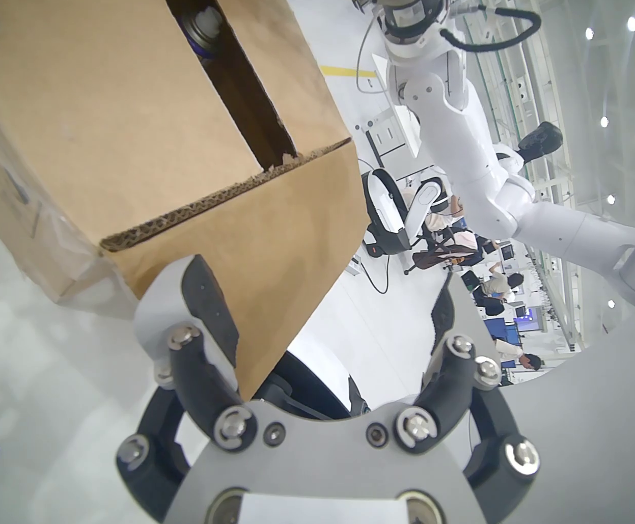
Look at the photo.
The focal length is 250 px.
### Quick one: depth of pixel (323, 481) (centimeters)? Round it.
5 centimeters.

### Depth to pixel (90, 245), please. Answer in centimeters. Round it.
9 centimeters.

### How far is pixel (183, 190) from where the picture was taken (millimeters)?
118 millimeters.

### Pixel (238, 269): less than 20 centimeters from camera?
Yes.

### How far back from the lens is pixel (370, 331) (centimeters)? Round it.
187 centimeters.

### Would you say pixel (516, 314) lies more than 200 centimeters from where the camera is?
Yes.

